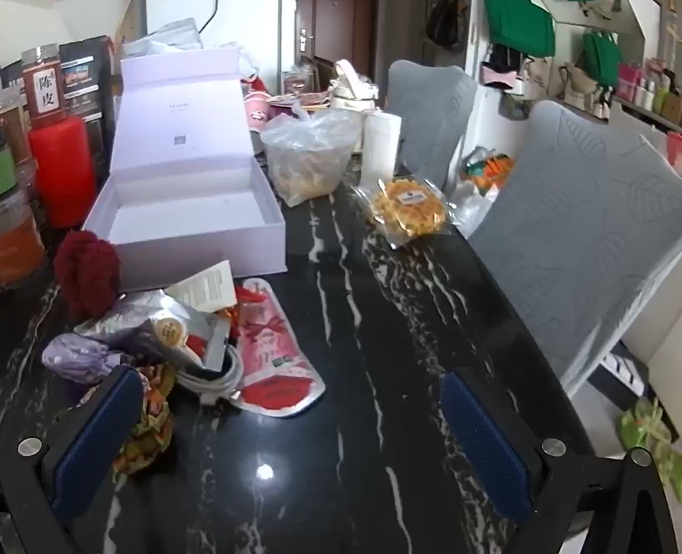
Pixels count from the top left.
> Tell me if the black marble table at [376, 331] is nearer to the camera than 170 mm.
No
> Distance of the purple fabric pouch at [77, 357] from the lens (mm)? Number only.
211
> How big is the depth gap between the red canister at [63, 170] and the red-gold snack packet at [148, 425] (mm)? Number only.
181
